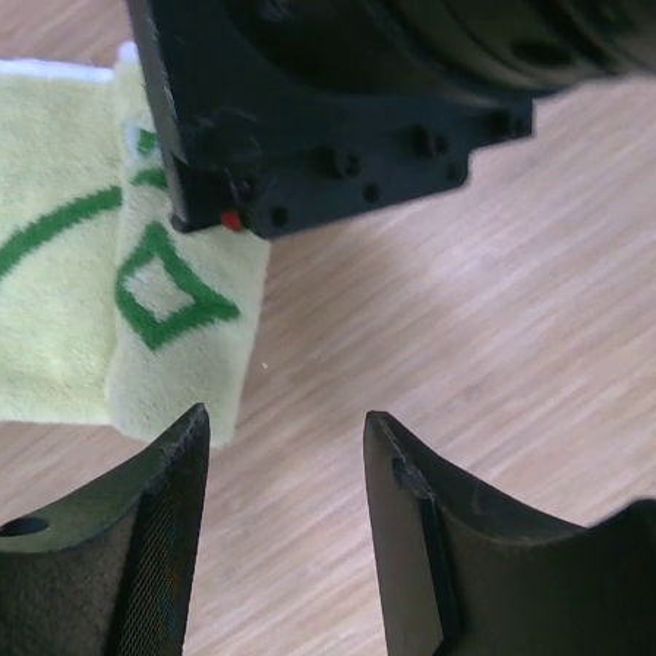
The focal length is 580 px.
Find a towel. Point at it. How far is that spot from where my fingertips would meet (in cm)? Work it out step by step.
Where the fingertips would meet: at (291, 425), depth ≈ 14.9 cm
Towel: at (47, 299), depth ≈ 19.6 cm
Forward = object depth - fingertip depth = 19.6 - 14.9 = 4.7 cm
Right of the fingertips ≈ -8.4 cm
Down from the fingertips ≈ -3.7 cm
Straight-line distance = sqrt(forward^2 + right^2 + down^2) = sqrt(4.7^2 + (-8.4)^2 + (-3.7)^2) = 10.3 cm
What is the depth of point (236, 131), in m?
0.09
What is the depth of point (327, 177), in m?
0.11
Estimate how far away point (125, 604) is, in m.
0.07
